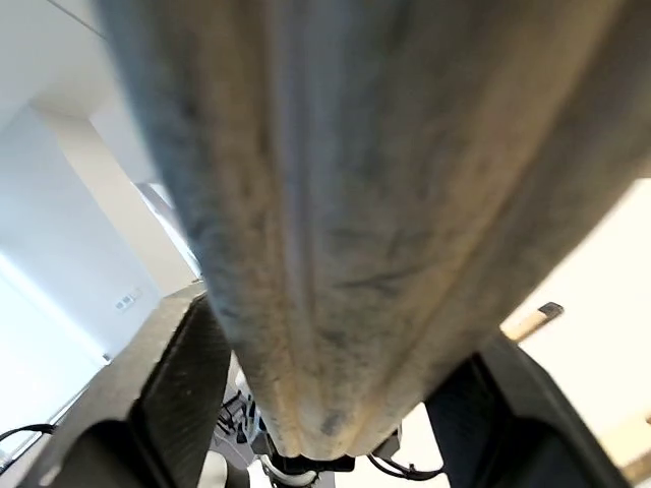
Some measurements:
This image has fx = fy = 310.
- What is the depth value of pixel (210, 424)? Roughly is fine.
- 7 cm.
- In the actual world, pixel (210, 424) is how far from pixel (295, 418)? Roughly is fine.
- 2 cm.
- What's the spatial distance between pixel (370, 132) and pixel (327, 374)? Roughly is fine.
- 5 cm.
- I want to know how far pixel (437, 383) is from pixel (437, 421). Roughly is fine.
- 1 cm.
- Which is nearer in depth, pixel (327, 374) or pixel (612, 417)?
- Pixel (327, 374).
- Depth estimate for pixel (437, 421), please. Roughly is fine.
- 7 cm.
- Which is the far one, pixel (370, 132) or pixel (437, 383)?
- Pixel (437, 383).
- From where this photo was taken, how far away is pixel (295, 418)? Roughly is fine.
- 8 cm.
